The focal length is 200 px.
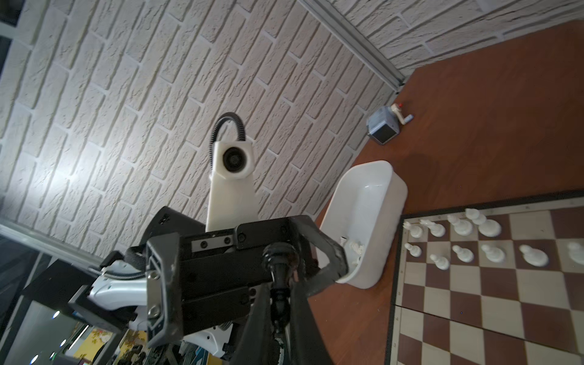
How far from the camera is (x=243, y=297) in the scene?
165 mm

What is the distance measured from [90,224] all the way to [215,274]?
0.76m

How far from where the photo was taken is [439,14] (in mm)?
432

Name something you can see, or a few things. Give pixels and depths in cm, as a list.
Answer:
- white tub [366,202]: 50.2 cm

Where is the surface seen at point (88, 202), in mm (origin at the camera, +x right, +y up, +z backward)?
(-605, -73, -650)

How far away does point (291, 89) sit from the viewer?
0.65m

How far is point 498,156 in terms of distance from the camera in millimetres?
304

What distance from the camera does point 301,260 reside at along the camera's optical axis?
17.4 cm

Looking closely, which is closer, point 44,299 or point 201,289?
point 201,289

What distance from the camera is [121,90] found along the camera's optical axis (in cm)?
58.5

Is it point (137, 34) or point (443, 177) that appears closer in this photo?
point (443, 177)

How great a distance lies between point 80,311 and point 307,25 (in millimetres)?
802

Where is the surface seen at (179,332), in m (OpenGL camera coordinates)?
(-0.057, -0.082, -0.117)

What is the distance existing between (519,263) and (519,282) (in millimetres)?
19

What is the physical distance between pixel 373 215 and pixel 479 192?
0.19m

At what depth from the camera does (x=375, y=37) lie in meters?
0.60

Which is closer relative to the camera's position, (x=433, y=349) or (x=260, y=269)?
(x=260, y=269)

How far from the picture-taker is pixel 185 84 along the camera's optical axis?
0.60 m
